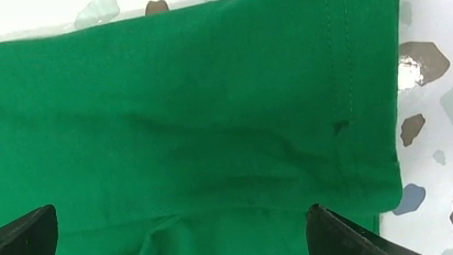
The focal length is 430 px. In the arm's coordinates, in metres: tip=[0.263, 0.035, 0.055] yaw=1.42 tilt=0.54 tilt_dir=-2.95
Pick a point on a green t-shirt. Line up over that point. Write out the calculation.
Green t-shirt: at (181, 135)
Going straight down, the gripper lands at: (200, 172)
Error right in the image ≈ -0.008 m
Error up in the image ≈ 0.016 m
Image right, in the arm's axes = (cos(yaw), sin(yaw)) = (cos(1.42), sin(1.42)) = (0.150, 0.989)
Image up, in the arm's axes = (-sin(yaw), cos(yaw)) = (-0.989, 0.150)
Move = error right * image right + error up * image up = -0.008 * (0.150, 0.989) + 0.016 * (-0.989, 0.150) = (-0.017, -0.006) m
Target = tip + move = (0.263, 0.035) + (-0.017, -0.006) = (0.246, 0.029) m
Distance to move = sqrt((-0.017)^2 + (-0.006)^2) = 0.018 m
Lined up already (within 0.02 m)? 0.018 < 0.02, so yes
